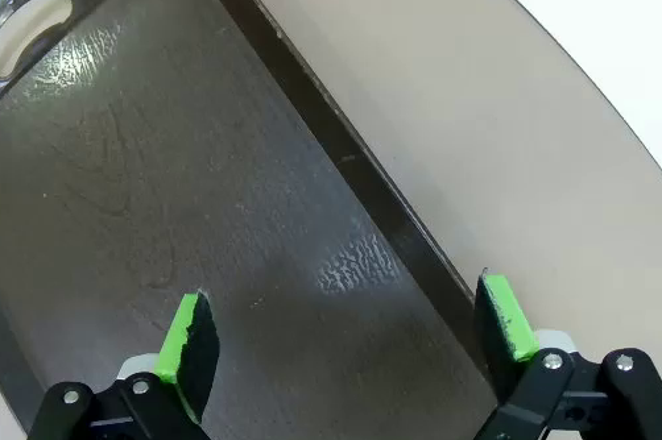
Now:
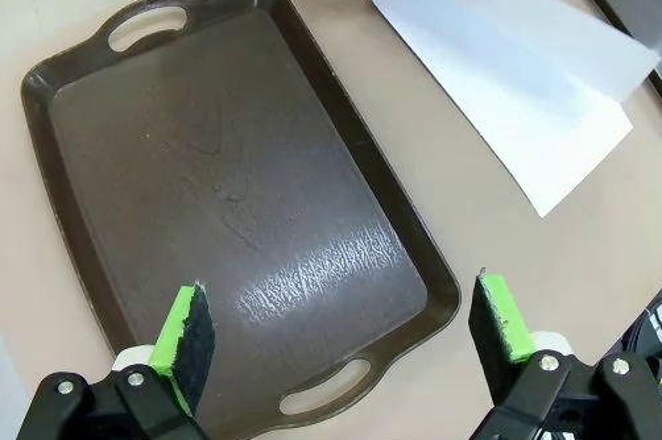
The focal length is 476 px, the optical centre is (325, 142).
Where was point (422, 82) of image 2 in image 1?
[473, 2]
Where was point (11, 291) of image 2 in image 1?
out of view
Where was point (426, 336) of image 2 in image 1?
out of view
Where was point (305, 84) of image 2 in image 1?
[250, 59]
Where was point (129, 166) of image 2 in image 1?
[32, 244]
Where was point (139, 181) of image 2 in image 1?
[44, 264]
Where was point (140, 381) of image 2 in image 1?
on the gripper
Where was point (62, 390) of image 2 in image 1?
on the gripper
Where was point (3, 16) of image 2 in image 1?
hidden
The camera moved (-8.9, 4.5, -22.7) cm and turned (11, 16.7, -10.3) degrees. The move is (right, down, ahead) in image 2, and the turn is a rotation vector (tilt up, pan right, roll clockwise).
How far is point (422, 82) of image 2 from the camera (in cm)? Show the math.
Same point in image 1: (473, 2)
Lens distortion: too large to triangulate
Depth ≈ 49.5 cm
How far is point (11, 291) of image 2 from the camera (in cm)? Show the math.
Same point in image 1: out of view, so can't triangulate
Depth ≈ 35.3 cm
